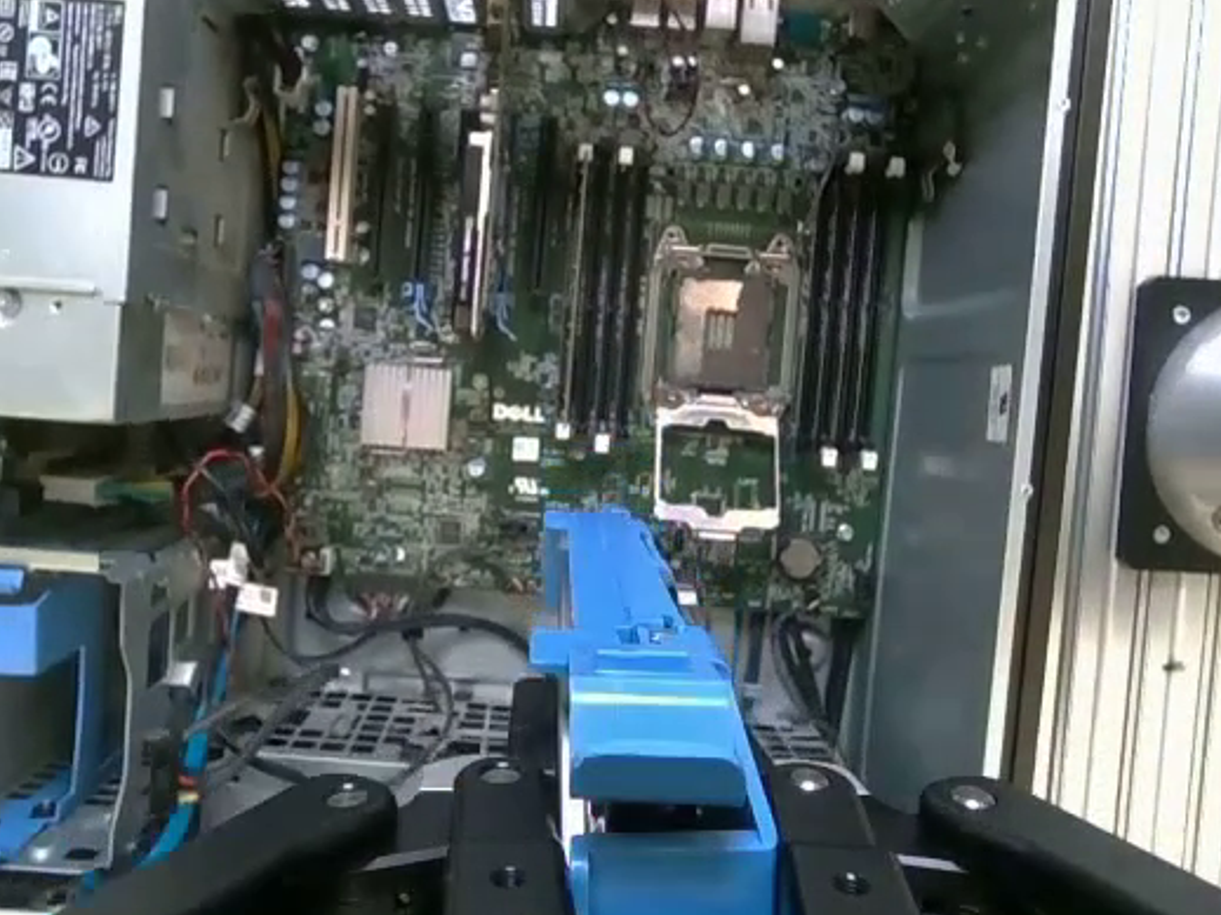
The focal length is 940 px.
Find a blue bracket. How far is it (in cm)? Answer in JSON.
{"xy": [657, 735], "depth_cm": 10.5}
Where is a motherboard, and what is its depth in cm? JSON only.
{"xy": [596, 266], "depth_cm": 48.1}
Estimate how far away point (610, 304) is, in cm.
48.2
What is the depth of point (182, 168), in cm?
37.6
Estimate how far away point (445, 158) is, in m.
0.481
